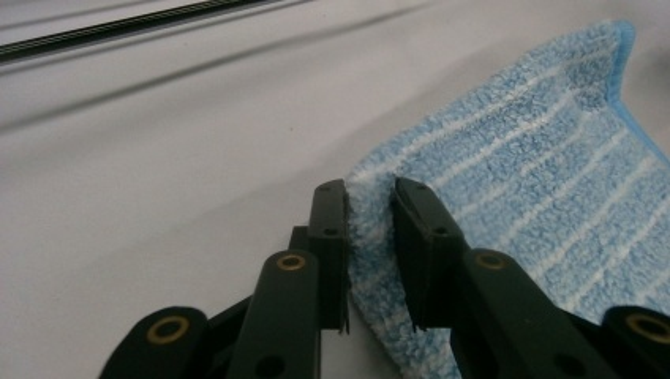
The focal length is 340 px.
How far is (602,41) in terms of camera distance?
0.123m

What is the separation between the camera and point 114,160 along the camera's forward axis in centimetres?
10.9

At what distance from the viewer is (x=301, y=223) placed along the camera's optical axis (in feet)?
0.378

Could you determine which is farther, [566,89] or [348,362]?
[566,89]

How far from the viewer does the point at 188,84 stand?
12.6 centimetres

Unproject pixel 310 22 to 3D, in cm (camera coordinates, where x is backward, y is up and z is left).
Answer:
(-15.3, 7.5, 1.1)

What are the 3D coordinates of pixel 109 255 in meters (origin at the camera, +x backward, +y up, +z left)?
(-0.098, -0.019, 0.065)

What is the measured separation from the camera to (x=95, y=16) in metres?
0.128

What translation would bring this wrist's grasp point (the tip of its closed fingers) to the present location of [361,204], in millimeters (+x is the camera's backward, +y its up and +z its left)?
(22, 4, 3)

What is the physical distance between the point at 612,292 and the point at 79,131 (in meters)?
0.175

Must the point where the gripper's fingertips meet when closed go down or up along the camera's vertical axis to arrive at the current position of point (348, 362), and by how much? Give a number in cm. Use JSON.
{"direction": "down", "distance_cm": 4.4}

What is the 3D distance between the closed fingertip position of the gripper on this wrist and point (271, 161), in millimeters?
38

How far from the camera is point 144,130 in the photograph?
115mm

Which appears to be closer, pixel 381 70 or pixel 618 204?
pixel 618 204

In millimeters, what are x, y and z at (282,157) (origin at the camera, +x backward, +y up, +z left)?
(-123, 12, 19)

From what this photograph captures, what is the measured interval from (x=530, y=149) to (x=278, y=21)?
114 mm

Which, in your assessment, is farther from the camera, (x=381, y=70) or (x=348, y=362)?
(x=381, y=70)

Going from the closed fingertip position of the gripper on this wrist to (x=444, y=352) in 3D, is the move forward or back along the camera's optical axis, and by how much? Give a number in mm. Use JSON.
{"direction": "back", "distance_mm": 29}

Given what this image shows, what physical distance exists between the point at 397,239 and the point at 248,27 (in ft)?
0.364

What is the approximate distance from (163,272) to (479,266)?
85 mm

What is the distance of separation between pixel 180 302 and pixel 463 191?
3.52 inches

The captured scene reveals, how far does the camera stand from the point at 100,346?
8.9cm

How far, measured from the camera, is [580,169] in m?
0.122

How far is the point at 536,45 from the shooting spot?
18.8 centimetres

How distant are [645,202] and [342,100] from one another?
0.120 meters
